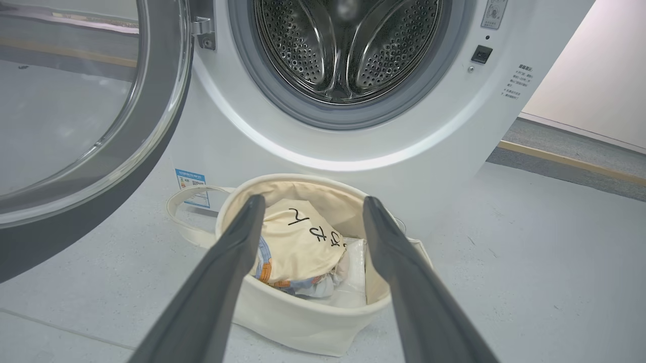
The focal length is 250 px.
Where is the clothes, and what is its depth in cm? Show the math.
Position in the image: (297, 242)
Opposite edges: (293, 281), (312, 205)
Size in pixels = sqrt((312 - 293)^2 + (281 - 205)^2) = 78 px
Physical size: about 12.8 cm
Depth = focal length * physical size / size in pixels = 250 * 12.8 / 78 = 41.0 cm
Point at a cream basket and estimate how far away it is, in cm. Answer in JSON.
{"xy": [303, 318], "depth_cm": 32.2}
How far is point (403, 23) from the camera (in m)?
0.636
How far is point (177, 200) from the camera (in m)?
0.445
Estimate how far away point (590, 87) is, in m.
1.175
